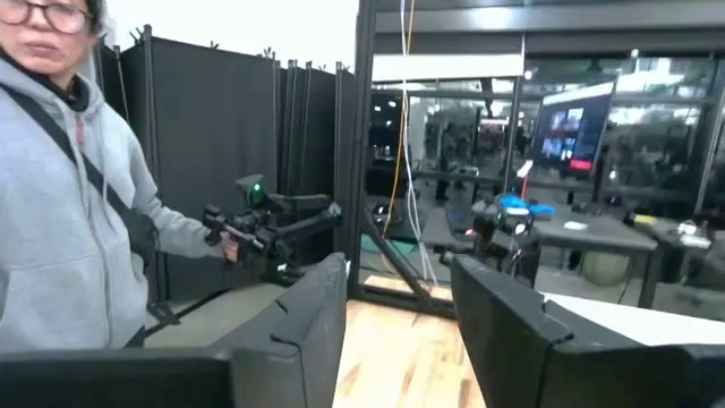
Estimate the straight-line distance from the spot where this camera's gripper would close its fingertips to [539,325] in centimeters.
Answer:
4.9

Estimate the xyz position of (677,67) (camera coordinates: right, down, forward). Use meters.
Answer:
(2.645, -1.185, 3.114)

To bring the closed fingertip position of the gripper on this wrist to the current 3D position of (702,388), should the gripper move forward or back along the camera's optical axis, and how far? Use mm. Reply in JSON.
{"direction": "back", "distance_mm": 73}

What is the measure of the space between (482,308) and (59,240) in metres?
0.759

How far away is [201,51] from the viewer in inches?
96.06

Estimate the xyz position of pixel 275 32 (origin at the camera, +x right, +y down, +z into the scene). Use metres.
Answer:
(-0.742, -1.384, 2.916)

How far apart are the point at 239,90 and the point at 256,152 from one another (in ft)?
1.523

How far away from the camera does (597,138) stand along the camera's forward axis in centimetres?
129.8

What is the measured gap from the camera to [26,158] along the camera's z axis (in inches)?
22.44

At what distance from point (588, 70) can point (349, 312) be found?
3364mm

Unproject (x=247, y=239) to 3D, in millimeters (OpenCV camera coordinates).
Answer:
(-325, 91, 983)

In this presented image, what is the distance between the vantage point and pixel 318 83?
319.3cm

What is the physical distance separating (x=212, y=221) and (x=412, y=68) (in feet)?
9.849

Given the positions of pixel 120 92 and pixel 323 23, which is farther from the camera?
pixel 323 23

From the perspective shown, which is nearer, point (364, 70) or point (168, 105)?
point (364, 70)

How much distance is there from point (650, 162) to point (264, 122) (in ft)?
11.140

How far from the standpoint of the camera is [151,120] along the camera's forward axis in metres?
2.277

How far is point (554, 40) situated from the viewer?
3002mm

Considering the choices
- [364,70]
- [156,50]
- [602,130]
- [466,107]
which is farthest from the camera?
[466,107]

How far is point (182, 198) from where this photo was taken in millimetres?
2460

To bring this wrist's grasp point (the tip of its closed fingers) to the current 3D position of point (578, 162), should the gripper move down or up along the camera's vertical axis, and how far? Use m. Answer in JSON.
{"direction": "up", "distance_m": 0.183}

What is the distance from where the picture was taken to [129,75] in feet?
7.742

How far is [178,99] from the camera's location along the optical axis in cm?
236.7

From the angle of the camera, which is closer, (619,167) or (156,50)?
(156,50)

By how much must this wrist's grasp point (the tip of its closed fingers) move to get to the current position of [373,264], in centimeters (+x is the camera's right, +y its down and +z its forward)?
(0.3, 15.7, 98.9)

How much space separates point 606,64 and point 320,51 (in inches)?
98.03

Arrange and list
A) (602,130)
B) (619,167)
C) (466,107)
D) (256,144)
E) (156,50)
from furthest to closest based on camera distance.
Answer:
(466,107), (619,167), (256,144), (156,50), (602,130)
